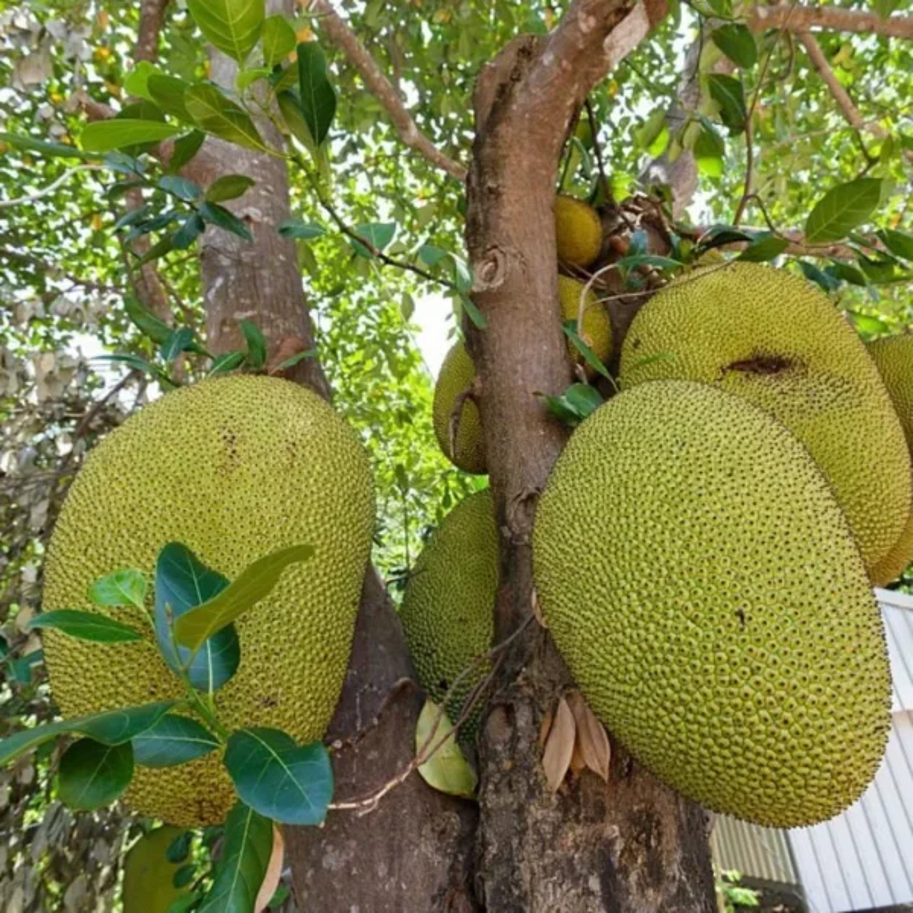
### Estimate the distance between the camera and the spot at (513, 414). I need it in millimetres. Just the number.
1454

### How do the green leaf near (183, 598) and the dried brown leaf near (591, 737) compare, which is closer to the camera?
green leaf

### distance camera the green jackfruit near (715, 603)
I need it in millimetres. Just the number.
1100

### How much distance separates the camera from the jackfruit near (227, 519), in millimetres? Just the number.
1251

